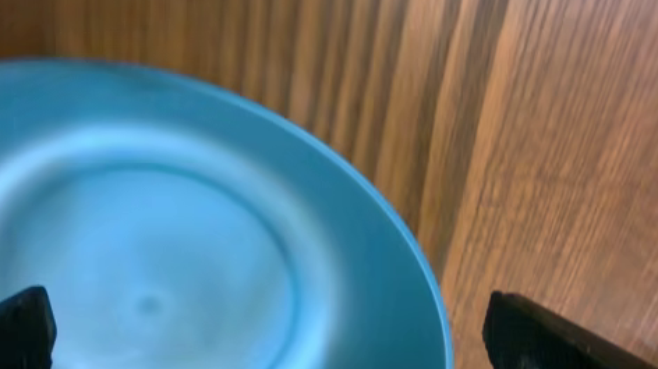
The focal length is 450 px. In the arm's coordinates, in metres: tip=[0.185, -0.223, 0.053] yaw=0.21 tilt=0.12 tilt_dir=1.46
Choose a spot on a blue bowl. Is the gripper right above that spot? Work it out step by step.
Blue bowl: at (96, 180)
Going straight down, the gripper lands at: (274, 190)
Offset right in the image ≈ -0.061 m
Offset up in the image ≈ 0.004 m
Image right, in the arm's axes = (cos(yaw), sin(yaw)) = (cos(0.21), sin(0.21)) = (0.978, 0.208)
Image up, in the arm's axes = (-sin(yaw), cos(yaw)) = (-0.208, 0.978)
Move = offset right * image right + offset up * image up = -0.061 * (0.978, 0.208) + 0.004 * (-0.208, 0.978) = (-0.060, -0.009) m
New position = tip + move = (0.185, -0.223) + (-0.060, -0.009) = (0.125, -0.232) m
Distance to move = sqrt((-0.060)^2 + (-0.009)^2) = 0.061 m
Lined up (within 0.02 m)? 0.061 >= 0.02, so no
